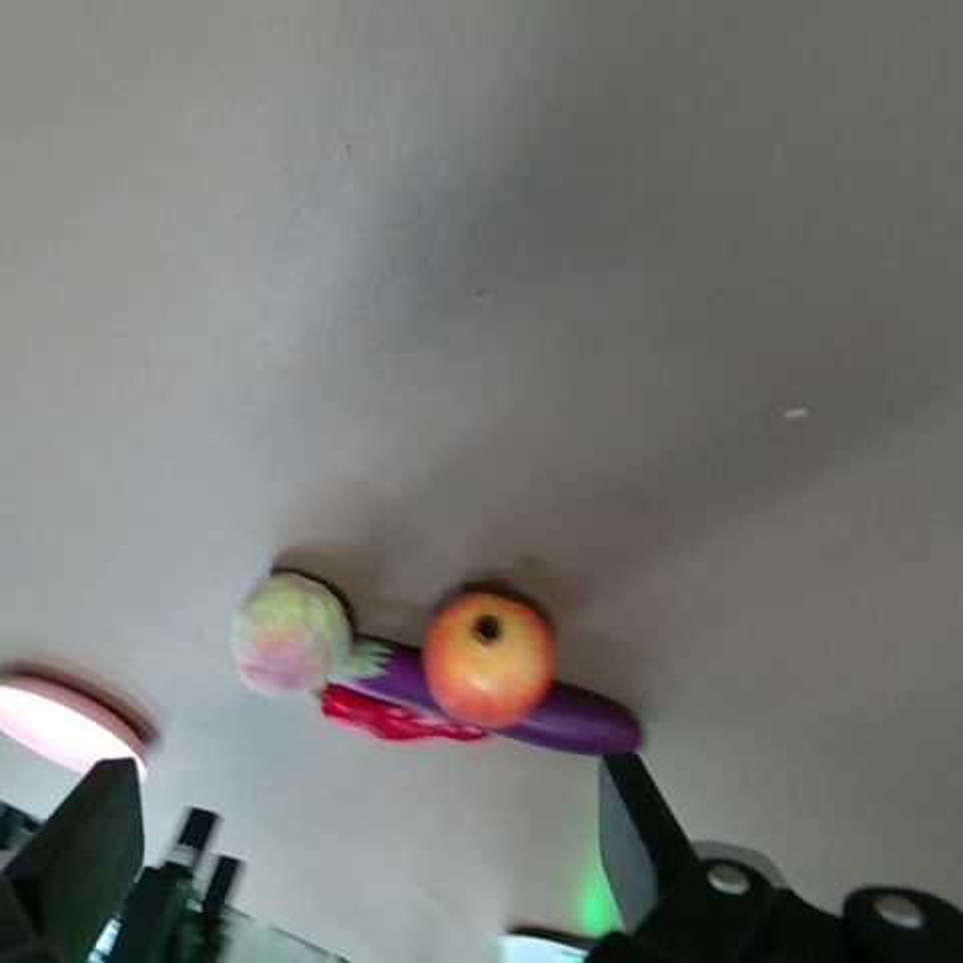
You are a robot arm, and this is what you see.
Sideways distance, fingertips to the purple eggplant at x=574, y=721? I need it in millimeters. right 112 mm
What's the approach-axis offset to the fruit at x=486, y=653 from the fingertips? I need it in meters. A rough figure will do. 0.26 m
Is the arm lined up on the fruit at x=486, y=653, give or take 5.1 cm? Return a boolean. false
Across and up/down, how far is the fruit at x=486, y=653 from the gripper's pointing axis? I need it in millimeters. right 49 mm, down 64 mm
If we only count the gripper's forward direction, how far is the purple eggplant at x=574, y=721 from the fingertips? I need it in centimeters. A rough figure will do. 32 cm
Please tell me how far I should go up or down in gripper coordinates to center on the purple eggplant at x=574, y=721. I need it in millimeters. down 130 mm
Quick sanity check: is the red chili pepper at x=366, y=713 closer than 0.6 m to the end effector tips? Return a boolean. true
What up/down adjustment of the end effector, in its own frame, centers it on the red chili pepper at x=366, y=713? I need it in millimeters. down 151 mm
